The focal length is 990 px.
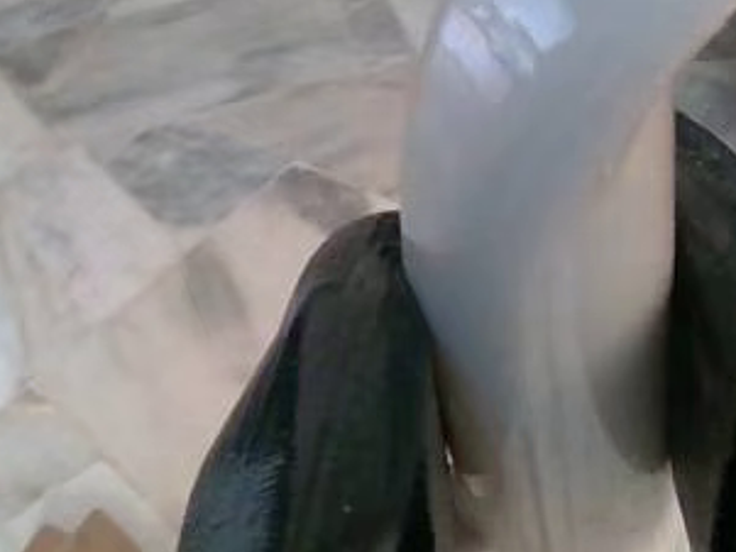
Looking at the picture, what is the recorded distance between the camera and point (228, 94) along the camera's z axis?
1304 mm

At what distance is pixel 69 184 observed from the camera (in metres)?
1.205

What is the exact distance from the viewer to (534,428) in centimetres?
7.6

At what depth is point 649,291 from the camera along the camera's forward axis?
0.067 metres

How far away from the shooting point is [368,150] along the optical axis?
3.924ft

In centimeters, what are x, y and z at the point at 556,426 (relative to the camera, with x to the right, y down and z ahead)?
(1.5, 1.1, 7.5)

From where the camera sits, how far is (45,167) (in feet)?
4.040

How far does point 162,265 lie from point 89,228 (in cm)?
11.7

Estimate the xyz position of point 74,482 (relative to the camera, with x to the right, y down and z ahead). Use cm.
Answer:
(-26.7, 18.7, 92.1)

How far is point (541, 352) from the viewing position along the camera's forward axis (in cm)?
7.0

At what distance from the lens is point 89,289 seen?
108.2 centimetres

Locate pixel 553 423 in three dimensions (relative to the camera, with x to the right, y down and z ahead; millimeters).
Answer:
(14, 11, 75)

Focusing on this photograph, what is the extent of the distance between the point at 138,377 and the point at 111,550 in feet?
0.810

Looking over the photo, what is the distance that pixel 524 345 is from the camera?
70mm
